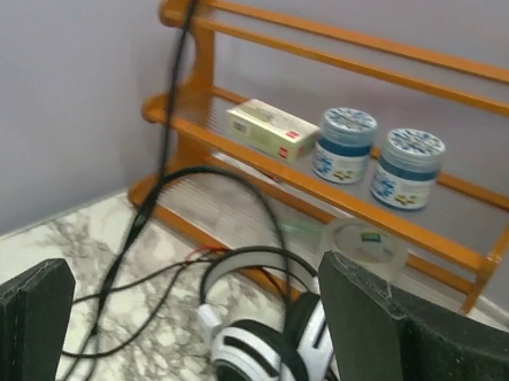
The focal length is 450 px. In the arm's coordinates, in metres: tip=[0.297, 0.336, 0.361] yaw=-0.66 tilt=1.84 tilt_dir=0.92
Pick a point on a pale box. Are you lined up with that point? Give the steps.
Pale box: pixel (274, 129)
Spot straight below the gripper: below the image
Error right in the image ≈ 0.091 m
Error up in the image ≈ 0.408 m
Image right, in the arm's axes = (cos(yaw), sin(yaw)) = (cos(-0.66), sin(-0.66)) = (0.790, -0.613)
Image up, in the arm's axes = (-sin(yaw), cos(yaw)) = (0.613, 0.790)
Move = error right * image right + error up * image up = 0.091 * (0.790, -0.613) + 0.408 * (0.613, 0.790) = (0.322, 0.267) m
Target = tip + move = (0.297, 0.336) + (0.322, 0.267) = (0.619, 0.603) m
Length of the move = sqrt(0.322^2 + 0.267^2) = 0.418 m
Lined up (within 0.02 m)? 0.418 >= 0.02, so no
